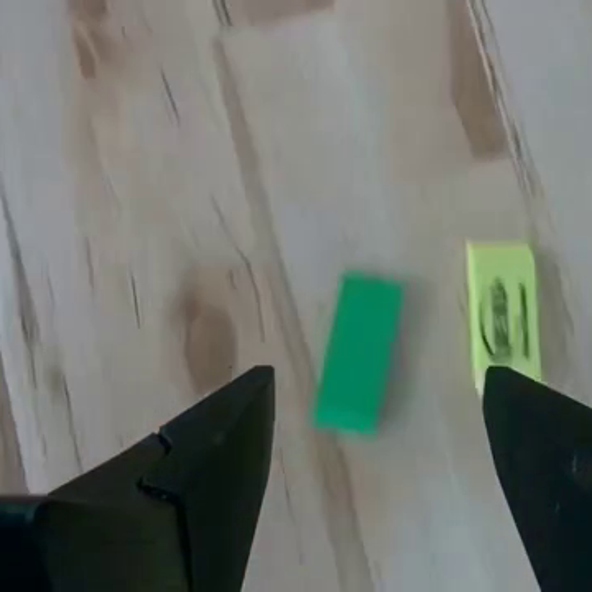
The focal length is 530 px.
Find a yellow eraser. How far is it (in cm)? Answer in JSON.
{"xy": [504, 280], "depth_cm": 17.0}
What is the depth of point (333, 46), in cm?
18.0
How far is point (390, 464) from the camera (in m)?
0.17
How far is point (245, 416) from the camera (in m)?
0.08
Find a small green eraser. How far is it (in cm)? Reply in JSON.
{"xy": [349, 397], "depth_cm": 16.7}
